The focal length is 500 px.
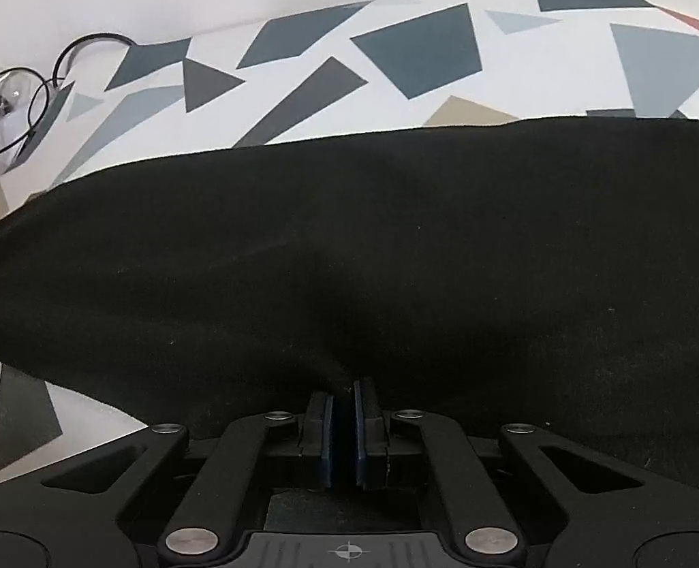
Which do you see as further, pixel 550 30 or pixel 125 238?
pixel 550 30

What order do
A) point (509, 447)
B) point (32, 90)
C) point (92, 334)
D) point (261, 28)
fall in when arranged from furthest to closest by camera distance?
1. point (32, 90)
2. point (261, 28)
3. point (92, 334)
4. point (509, 447)

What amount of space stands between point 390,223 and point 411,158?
4.6 centimetres

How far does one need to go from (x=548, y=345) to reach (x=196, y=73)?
39.6 cm

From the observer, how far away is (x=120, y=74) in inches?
19.54

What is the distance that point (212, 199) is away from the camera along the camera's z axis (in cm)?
26.3

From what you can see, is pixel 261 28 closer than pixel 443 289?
No

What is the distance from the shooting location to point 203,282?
20.2 cm

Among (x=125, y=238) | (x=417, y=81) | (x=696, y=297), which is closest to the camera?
(x=696, y=297)

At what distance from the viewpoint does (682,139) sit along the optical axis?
211mm

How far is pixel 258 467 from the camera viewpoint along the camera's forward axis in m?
0.08

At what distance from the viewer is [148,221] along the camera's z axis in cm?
26.6

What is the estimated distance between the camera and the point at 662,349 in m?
0.15

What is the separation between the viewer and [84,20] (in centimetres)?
50.2

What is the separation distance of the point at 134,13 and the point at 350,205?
1.485ft

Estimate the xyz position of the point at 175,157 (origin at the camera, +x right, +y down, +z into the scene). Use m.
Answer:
(-0.110, -0.080, 0.304)

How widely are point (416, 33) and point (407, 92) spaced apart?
0.309 ft

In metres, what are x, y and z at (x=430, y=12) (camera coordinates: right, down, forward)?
(0.070, -0.231, 0.387)

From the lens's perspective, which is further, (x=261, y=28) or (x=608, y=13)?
(x=261, y=28)

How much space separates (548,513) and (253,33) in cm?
49.6

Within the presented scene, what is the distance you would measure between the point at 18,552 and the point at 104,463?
0.03 metres

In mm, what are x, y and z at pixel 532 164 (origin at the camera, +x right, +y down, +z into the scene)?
(86, -56, 225)

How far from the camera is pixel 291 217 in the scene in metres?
0.23
